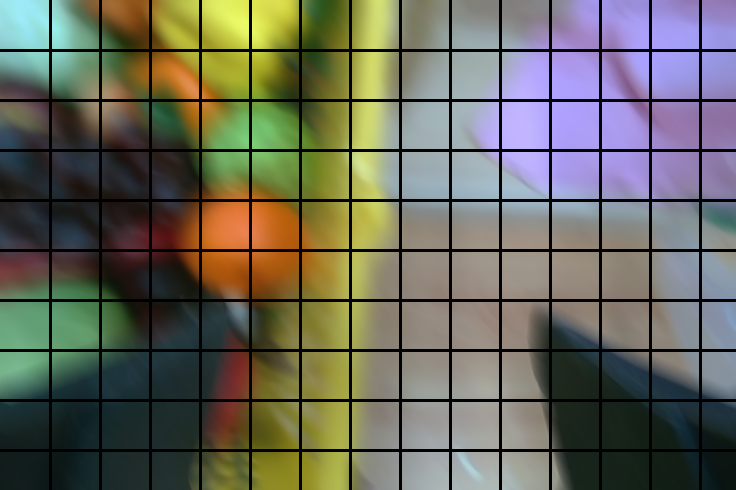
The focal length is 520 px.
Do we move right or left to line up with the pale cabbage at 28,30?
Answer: I'd say left.
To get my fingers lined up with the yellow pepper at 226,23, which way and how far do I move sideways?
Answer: For the yellow pepper at 226,23: 9.8 cm to the left.
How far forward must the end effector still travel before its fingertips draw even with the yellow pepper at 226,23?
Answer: Close to 22.1 cm.
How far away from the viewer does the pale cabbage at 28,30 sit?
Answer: That's 33.1 cm.
